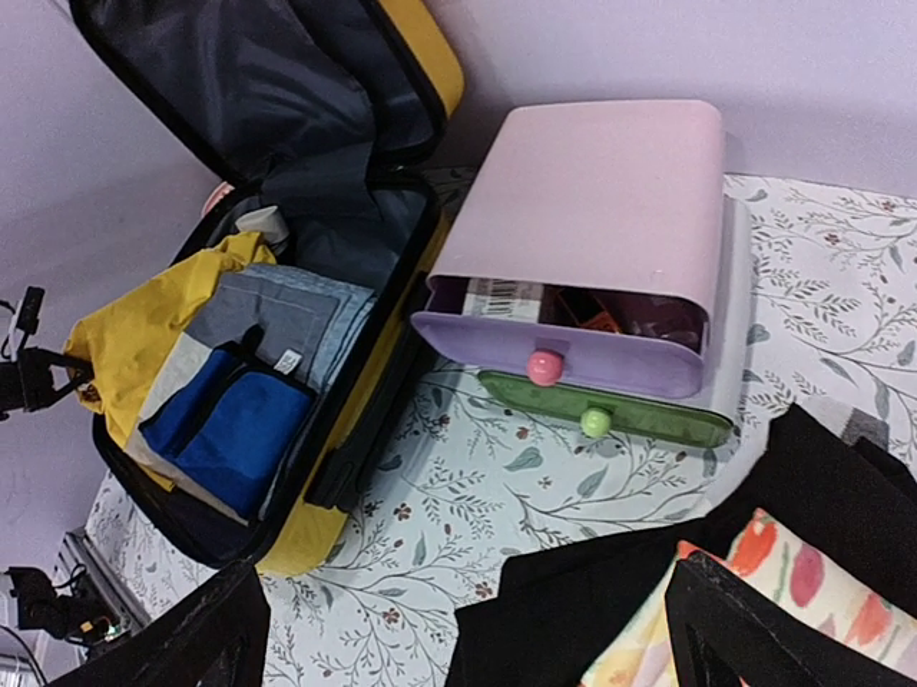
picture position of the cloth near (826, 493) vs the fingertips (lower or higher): higher
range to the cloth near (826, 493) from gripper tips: 14.6 centimetres
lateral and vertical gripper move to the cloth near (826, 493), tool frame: right 13.7 centimetres / down 2.6 centimetres
